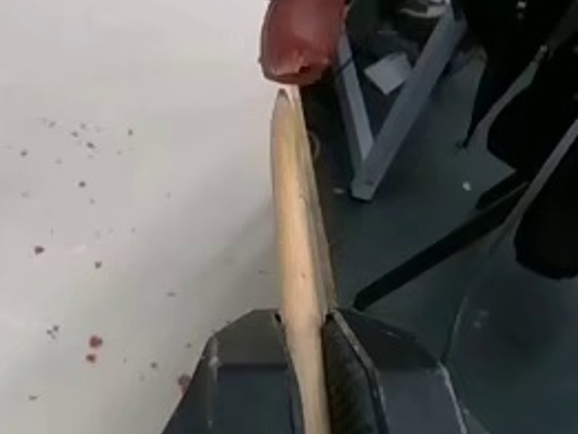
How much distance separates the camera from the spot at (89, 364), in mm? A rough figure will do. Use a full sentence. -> The spot at (89, 364) lies at roughly 319 mm from the camera.
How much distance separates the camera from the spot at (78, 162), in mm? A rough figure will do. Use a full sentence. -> The spot at (78, 162) lies at roughly 405 mm from the camera.
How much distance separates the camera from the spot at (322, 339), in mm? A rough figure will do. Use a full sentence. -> The spot at (322, 339) lies at roughly 95 mm from the camera.
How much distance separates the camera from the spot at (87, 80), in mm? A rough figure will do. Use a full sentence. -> The spot at (87, 80) lies at roughly 457 mm from the camera.
